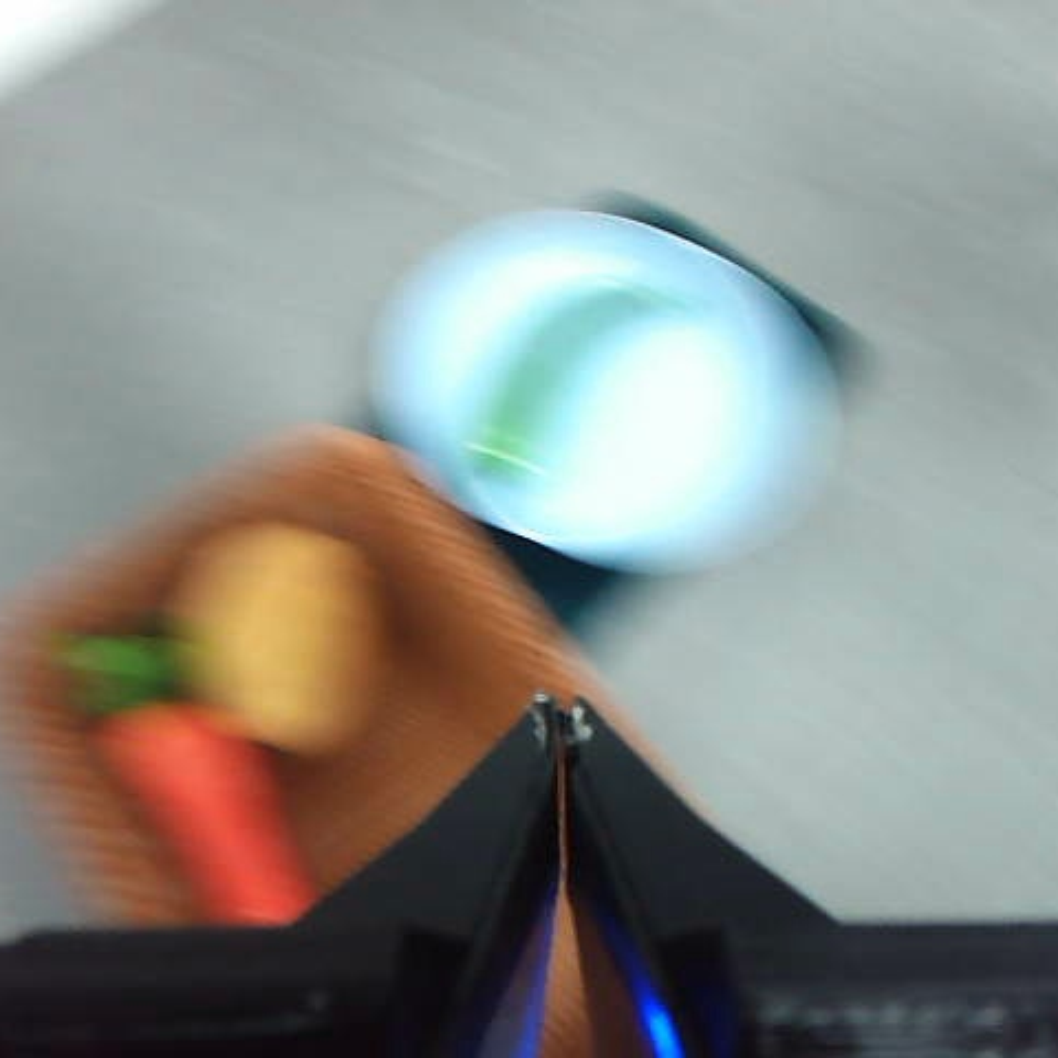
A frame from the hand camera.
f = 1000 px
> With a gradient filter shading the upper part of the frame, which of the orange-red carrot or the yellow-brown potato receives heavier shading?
The yellow-brown potato
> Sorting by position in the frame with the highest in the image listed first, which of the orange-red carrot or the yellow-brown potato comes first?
The yellow-brown potato
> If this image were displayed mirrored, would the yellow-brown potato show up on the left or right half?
Right
